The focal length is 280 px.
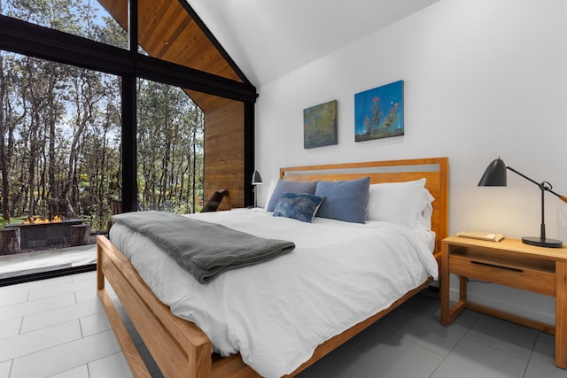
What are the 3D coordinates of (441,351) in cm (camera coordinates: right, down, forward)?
(92, 95, 163)

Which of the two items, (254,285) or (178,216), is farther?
(178,216)

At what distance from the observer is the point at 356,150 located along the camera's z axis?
3.03 m

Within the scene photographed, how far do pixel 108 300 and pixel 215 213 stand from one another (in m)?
1.16

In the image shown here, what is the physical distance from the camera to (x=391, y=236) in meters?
1.82

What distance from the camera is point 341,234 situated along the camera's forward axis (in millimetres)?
1775

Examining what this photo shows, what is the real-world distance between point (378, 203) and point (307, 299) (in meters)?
1.46

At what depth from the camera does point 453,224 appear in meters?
2.35

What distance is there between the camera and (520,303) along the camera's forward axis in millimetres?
2023

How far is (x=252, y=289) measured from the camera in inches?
41.3

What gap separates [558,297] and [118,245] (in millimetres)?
2761

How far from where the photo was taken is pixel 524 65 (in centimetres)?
196

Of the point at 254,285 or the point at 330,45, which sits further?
the point at 330,45

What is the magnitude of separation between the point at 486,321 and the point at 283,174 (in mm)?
2653

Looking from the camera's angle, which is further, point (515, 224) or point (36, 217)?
point (36, 217)

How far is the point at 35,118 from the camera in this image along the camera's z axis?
115 inches

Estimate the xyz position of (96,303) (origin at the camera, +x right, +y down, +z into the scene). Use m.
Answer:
(-1.54, 0.94, 2.30)

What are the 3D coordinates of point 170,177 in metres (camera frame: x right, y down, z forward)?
(-1.61, -0.16, 3.98)

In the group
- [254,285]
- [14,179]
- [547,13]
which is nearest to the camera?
[254,285]

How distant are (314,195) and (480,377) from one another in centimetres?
167

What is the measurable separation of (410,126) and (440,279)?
136 cm

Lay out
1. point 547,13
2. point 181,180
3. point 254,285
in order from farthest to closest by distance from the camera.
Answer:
1. point 181,180
2. point 547,13
3. point 254,285

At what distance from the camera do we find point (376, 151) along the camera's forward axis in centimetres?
285
